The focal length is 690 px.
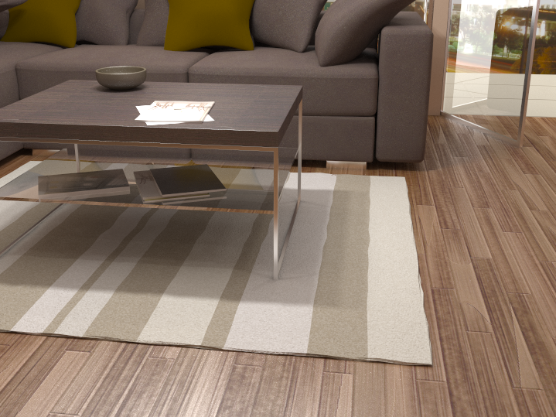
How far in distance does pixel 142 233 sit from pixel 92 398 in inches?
44.6

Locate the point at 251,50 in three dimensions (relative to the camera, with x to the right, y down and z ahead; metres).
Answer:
(-0.16, -0.96, 4.13)

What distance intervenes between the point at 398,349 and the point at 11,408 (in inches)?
43.0

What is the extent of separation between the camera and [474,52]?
4.56m

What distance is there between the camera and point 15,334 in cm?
214

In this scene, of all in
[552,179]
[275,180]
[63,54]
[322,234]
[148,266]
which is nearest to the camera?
[275,180]

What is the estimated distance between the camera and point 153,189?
8.48 ft

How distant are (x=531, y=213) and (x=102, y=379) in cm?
210

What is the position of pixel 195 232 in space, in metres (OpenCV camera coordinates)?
(-0.35, 0.10, 2.90)

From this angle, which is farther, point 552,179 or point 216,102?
point 552,179

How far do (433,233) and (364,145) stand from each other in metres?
0.91

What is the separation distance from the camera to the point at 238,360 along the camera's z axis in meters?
2.01

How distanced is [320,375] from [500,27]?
308 cm

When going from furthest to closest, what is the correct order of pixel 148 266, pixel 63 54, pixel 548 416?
1. pixel 63 54
2. pixel 148 266
3. pixel 548 416

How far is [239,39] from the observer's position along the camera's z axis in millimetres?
4106

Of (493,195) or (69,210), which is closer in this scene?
(69,210)

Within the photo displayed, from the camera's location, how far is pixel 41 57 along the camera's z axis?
392 centimetres

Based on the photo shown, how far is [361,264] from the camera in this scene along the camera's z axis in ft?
8.56

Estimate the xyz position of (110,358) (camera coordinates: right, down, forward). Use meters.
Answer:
(-0.49, 0.44, 2.02)

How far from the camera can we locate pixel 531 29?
3.97 meters

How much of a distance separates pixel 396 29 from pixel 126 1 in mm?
1973

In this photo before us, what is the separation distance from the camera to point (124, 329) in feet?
7.06
